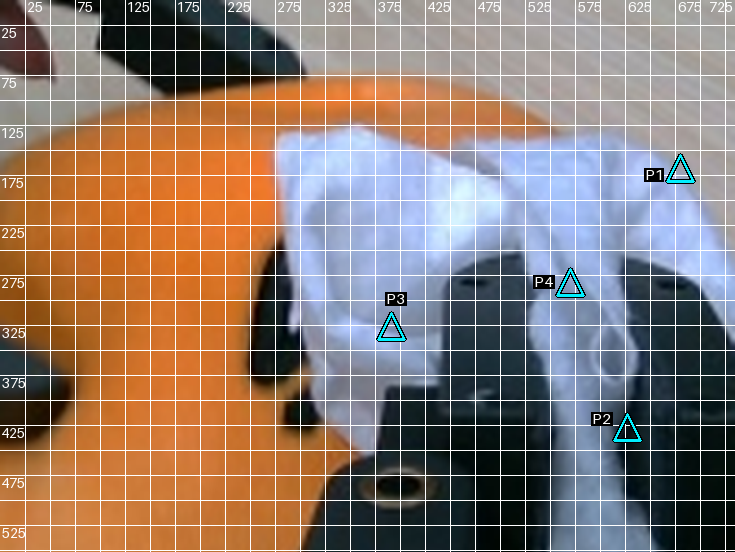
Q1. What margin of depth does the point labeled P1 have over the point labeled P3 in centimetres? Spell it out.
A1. sixteen centimetres

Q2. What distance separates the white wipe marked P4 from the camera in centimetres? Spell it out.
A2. ten centimetres

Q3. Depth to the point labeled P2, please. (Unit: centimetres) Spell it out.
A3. nine centimetres

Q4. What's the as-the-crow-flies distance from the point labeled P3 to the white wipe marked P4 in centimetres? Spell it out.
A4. two centimetres

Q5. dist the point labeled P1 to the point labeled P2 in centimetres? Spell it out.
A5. twenty centimetres

